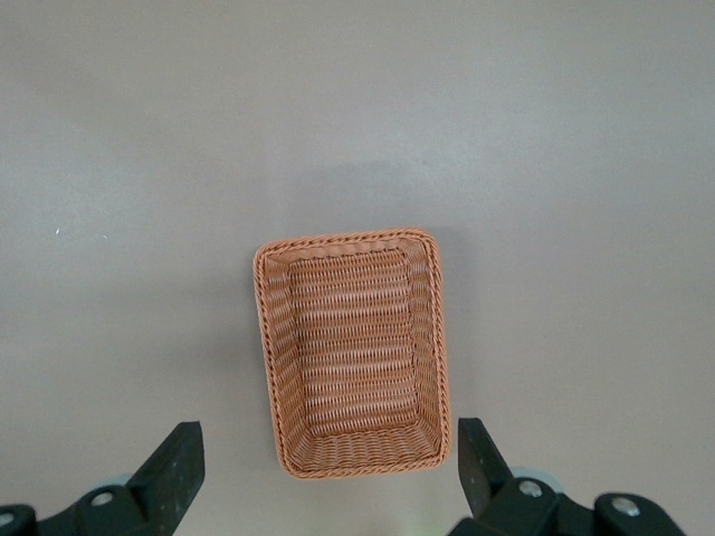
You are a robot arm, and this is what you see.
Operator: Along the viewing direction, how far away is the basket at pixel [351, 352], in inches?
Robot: 25 inches
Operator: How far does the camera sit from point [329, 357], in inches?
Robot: 25 inches
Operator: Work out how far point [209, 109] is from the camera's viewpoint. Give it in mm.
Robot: 595 millimeters
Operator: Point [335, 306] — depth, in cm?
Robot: 63 centimeters
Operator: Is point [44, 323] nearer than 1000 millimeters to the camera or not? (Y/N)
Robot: Y
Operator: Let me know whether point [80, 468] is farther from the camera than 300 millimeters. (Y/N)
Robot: Y
